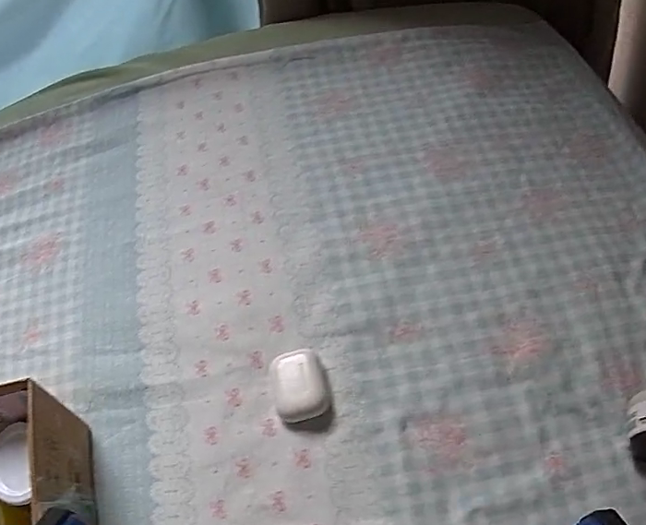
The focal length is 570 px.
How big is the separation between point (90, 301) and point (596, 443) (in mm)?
462

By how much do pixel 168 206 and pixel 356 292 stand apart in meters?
0.211

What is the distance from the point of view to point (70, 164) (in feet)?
1.961

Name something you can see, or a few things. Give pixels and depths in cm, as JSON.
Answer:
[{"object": "white case", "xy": [301, 397], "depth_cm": 43.1}, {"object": "box", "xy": [65, 452], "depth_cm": 37.5}, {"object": "bed", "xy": [421, 240], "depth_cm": 53.1}]

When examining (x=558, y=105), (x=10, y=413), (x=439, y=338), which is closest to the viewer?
(x=10, y=413)

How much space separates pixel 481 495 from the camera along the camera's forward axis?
0.395 meters

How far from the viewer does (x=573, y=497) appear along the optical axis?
0.385 meters

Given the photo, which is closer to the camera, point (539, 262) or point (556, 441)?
point (556, 441)

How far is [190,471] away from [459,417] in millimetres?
218

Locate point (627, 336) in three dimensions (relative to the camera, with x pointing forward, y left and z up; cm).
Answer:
(44.4, -26.8, -5.7)

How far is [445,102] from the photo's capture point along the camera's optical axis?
0.644 meters

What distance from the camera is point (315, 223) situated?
539 millimetres

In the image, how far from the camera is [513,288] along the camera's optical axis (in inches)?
19.55

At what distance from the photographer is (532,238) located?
525 mm

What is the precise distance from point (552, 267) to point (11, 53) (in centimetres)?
83.2

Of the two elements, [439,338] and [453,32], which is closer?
[439,338]

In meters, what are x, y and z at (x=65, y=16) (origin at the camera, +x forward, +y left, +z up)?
(0.799, 0.416, 0.418)

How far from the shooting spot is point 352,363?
460mm
